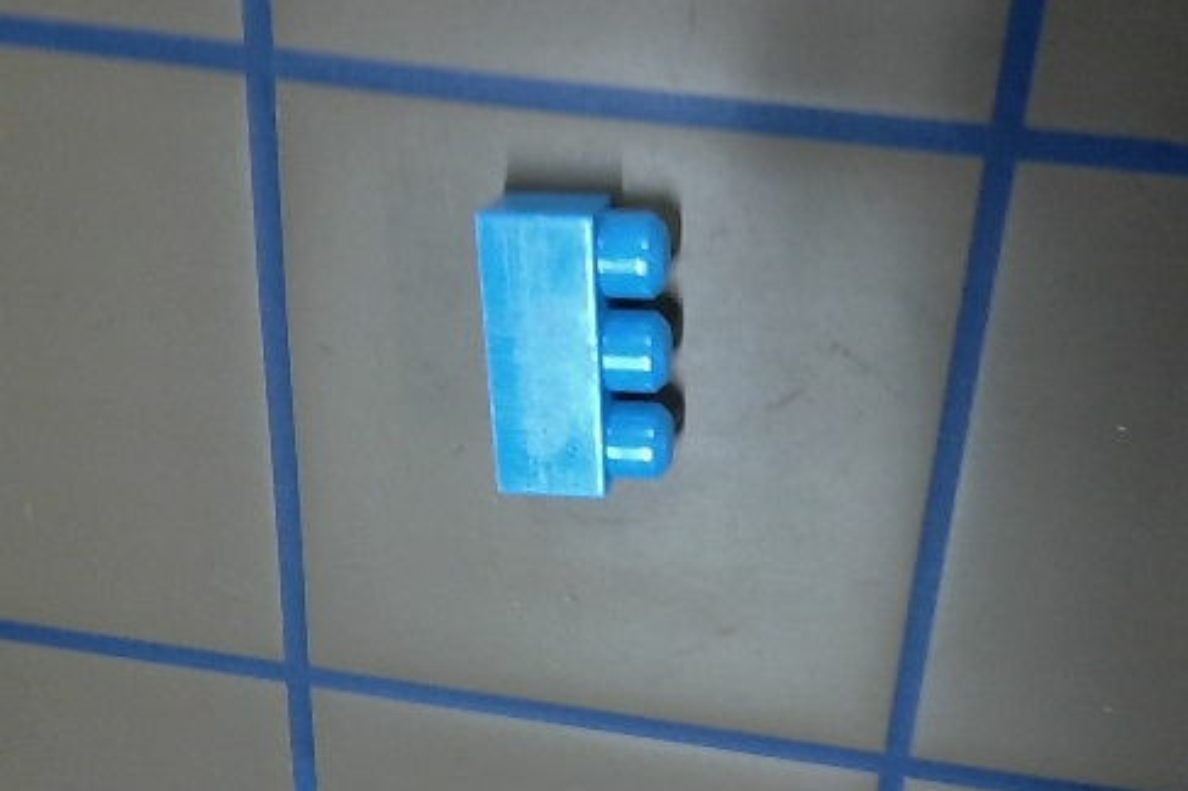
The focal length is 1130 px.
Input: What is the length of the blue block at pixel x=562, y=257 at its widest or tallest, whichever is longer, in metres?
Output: around 0.098 m
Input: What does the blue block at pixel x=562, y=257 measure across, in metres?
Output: Looks like 0.059 m.
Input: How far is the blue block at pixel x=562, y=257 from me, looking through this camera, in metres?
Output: It's about 0.344 m away.
